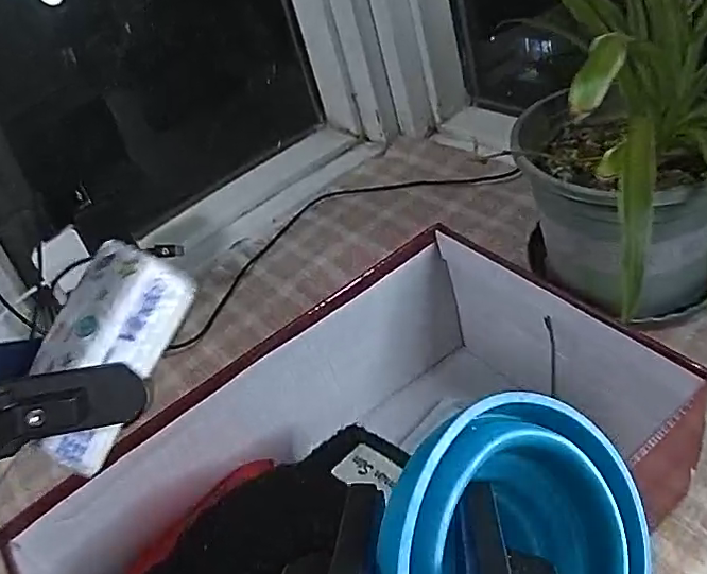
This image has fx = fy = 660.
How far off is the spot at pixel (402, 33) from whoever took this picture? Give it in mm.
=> 615 millimeters
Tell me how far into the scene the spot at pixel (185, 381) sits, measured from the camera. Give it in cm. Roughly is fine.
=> 50 centimeters
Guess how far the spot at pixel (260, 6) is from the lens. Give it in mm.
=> 609 millimeters
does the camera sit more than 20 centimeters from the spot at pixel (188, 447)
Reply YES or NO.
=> YES
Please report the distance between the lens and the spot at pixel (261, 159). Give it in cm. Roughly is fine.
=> 68 centimeters
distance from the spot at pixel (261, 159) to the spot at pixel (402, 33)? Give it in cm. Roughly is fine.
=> 20 centimeters
